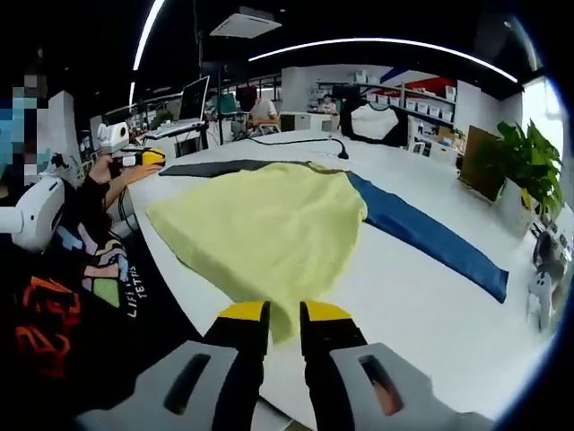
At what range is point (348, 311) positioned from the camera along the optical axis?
0.528 ft

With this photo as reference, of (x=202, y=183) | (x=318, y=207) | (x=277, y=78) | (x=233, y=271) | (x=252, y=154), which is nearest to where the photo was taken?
(x=233, y=271)

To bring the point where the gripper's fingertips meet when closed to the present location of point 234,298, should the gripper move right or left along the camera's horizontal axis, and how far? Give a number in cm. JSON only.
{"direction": "left", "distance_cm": 6.3}

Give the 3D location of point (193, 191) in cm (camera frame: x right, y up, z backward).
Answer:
(-20.2, 5.0, -37.8)

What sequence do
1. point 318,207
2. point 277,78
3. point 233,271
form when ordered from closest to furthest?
point 233,271 → point 318,207 → point 277,78

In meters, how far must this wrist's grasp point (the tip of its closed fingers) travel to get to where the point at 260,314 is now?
0.049

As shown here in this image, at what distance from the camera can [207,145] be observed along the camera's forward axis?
1013 mm

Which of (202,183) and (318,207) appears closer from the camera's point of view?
(318,207)

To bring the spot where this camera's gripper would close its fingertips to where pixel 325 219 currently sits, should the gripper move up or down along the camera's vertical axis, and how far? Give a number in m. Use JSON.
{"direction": "up", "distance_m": 0.048}

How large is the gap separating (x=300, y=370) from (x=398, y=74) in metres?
5.917

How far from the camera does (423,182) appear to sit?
45.8 centimetres

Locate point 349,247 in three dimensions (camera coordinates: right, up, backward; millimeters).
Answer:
(81, -42, -228)

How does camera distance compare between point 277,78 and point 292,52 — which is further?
point 277,78

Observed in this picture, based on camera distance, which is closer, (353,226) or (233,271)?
(233,271)

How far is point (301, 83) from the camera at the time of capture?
17.721 ft

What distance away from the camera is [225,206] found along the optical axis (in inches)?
12.82

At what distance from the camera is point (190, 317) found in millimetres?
150

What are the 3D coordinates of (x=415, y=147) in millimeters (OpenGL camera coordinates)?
(1798, 923, -2035)

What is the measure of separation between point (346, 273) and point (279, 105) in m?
2.766

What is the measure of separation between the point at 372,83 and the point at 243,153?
211.95 inches

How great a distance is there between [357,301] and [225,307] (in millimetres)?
133

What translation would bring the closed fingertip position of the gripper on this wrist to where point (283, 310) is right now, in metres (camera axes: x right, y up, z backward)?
(-0.013, -0.033, -0.031)

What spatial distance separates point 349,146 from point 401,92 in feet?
15.249

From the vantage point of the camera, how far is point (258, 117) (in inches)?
91.07

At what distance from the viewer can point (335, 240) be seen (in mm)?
246

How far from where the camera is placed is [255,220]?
0.288 m

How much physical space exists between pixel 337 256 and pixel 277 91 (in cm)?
736.1
